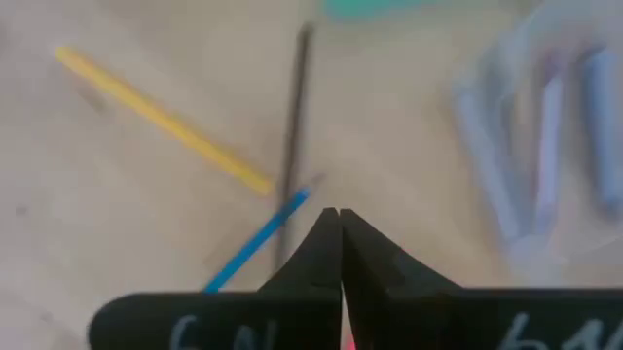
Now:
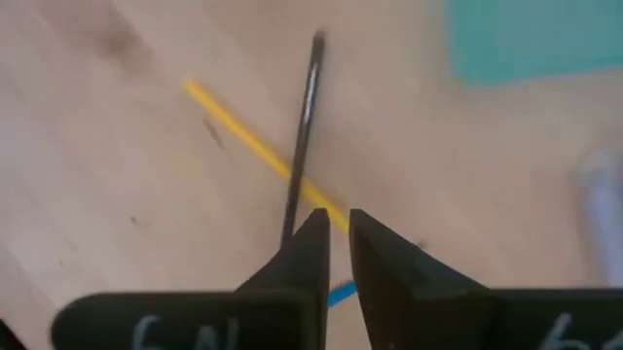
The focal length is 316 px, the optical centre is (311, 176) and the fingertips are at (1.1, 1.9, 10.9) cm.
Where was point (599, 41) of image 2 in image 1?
out of view
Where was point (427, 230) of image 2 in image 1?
[324, 164]
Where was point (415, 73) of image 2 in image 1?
[287, 16]
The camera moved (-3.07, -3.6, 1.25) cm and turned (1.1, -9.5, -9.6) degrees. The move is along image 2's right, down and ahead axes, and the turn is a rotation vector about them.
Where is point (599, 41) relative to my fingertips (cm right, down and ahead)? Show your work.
In image 1: out of view, so can't triangulate
Estimated depth ≈ 19.7 cm
Right of the camera ≈ 18.1 cm
Down from the camera ≈ -8.5 cm
Offset = (right, down, depth) - fingertips = (18.1, -8.5, 19.7) - (1.1, 1.9, 10.9) = (17.0, -10.4, 8.8) cm
Between the fingers? no
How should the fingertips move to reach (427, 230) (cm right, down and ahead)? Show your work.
In image 1: (324, 164)
Lens distortion: small
Corrected for the turn = (324, 164) rotated by (-1.1, 9.5, 9.6) degrees = (378, 177)
Shift in y = 177 - 230 = -53 px
Pixels from centre = 177 - 176 = 1 px
Depth = (focal length · move down - pixels from centre · move ahead) / shift = (316 · (-3.6) - 1 · 1.25) / (-53) = (-1137.6 - 1.25) / (-53) = -1138.85 / (-53) = 21.5 cm
Right of the camera = (x - centre x) · depth / focal length = (427 - 311) · 21.5 / 316 = 7.9 cm
Down from the camera = (y - centre y) · depth / focal length = (230 - 176) · 21.5 / 316 = 3.7 cm
Offset = (right, down, depth) - fingertips = (7.9, 3.7, 21.5) - (1.1, 1.9, 10.9) = (6.8, 1.8, 10.6) cm
Between the fingers? no
